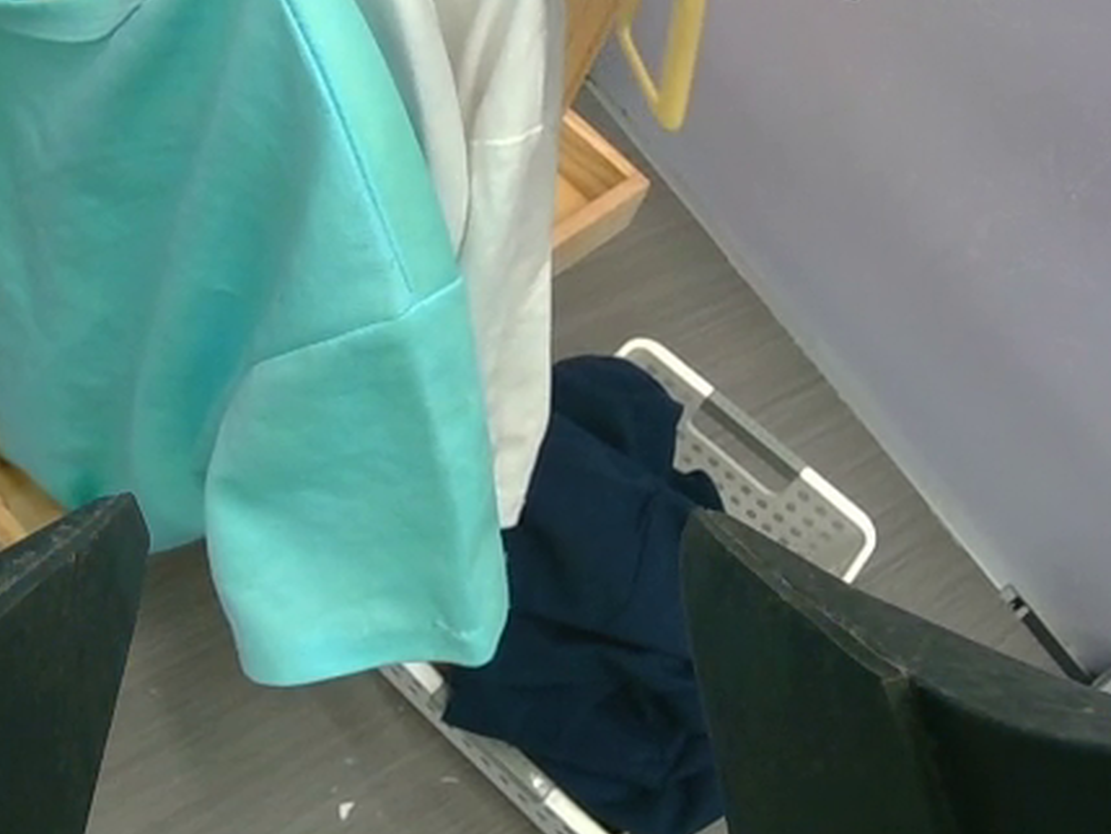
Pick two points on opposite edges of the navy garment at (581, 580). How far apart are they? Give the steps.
Real size ≈ 26.5 cm
Edges: (581, 358), (581, 806)
Size in the image = 806 − 358 = 448 px
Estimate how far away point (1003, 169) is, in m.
0.721
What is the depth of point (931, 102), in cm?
74.8
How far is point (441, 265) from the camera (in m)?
0.289
